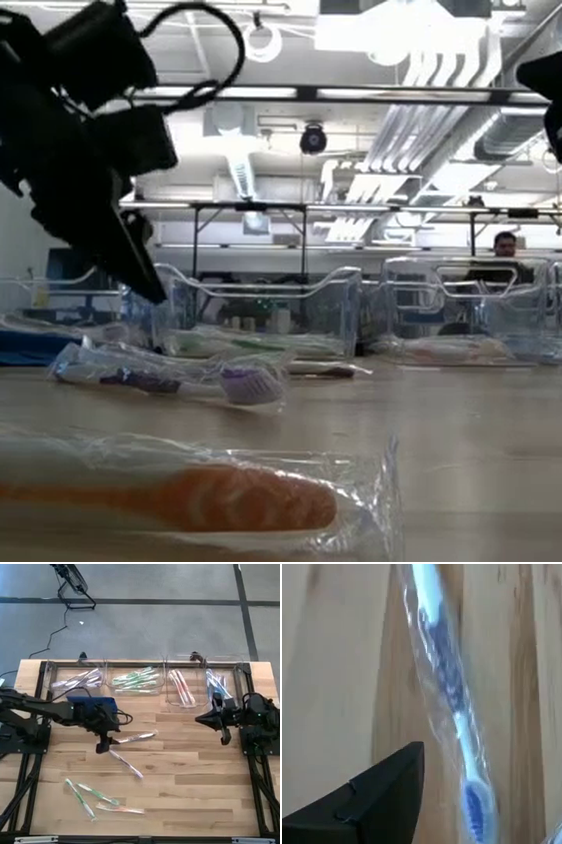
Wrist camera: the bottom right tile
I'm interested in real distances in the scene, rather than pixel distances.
Let me check the distance from the spot at column 508, row 673 to the spot at column 378, row 599. Roughly is fine. Write numbers in words.
Answer: eight centimetres
What distance is the blue-and-white wrapped toothbrush seen at column 447, row 685 from the camera at? Roughly is fine. Write numbers in words.
Answer: seventeen centimetres
How much distance separates the camera from the spot at column 330, row 590? Roughly is fine. Write numbers in words.
Answer: nineteen centimetres
does the spot at column 497, row 767 sit closer to the lens than the spot at column 378, row 599 does
(yes/no)
Answer: yes
Distance from the spot at column 548, row 699 to the spot at column 330, row 590? Roughly is fine. Write numbers in words.
Answer: fourteen centimetres
Measure how far the spot at column 480, row 625 and the blue-and-white wrapped toothbrush seen at column 447, row 685 are from each other. Roughly is fine. Write numbers in words.
Answer: four centimetres
Distance from the spot at column 497, row 767 to the spot at column 495, row 670? Roughly is fine. Write numbers in words.
Answer: five centimetres
